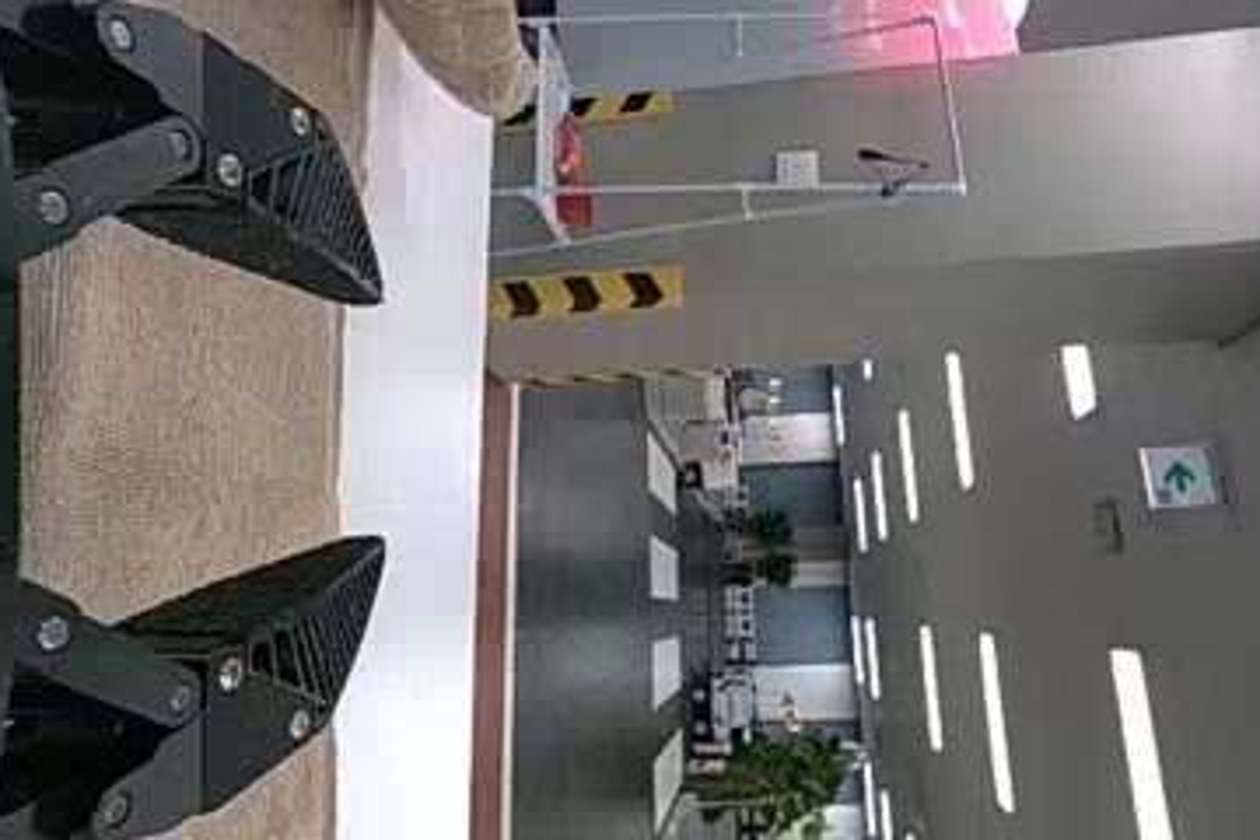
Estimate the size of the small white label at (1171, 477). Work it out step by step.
Real size ≈ 23.0 cm
Edges: (1147, 480), (1213, 474)
Size in pixels = √((1213 − 1147)² + (480 − 474)²) = 66 px
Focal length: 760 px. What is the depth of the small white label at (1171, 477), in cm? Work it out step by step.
Depth = focal length × real size / size in pixels = 760 × 23.0 / 66 = 264.8 cm
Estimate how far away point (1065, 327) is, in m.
2.58
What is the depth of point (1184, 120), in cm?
212.6
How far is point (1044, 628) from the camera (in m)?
4.73
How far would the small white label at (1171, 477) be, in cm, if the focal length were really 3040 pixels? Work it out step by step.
Depth = focal length × real size / size in pixels = 3040 × 23.0 / 66 = 1059.4 cm
